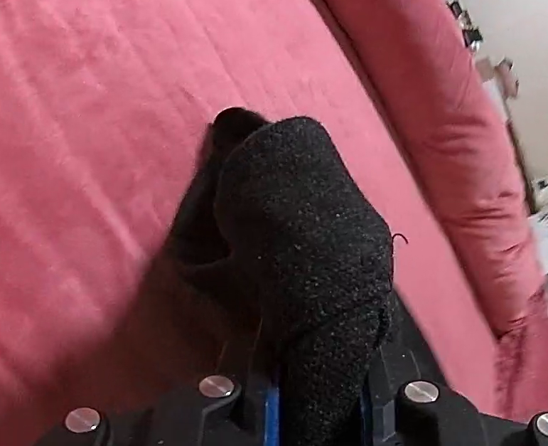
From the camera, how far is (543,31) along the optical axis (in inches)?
85.52

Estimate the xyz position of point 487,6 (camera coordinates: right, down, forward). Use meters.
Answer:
(1.294, -1.317, 2.218)

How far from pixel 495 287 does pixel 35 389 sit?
3.775ft

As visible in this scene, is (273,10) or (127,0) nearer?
(127,0)

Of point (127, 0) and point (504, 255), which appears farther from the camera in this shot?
point (504, 255)

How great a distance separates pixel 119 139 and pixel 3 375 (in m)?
0.161

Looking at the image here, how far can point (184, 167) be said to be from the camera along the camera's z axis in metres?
0.314

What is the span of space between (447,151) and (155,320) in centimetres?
73.1

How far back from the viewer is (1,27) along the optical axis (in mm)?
204

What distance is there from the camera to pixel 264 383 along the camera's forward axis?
3.24 inches

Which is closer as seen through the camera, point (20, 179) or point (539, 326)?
point (20, 179)

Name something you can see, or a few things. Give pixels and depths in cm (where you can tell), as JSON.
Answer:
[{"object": "black pants", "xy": [306, 253]}, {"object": "rolled pink quilt", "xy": [391, 4], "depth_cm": 64.7}]

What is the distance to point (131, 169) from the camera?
27.1 centimetres

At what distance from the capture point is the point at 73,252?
0.221 metres

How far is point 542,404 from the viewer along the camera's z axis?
106.9 centimetres

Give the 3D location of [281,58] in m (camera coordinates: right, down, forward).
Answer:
(0.007, -0.195, 0.497)

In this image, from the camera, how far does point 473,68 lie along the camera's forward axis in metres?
0.751

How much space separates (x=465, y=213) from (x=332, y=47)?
1.646 ft
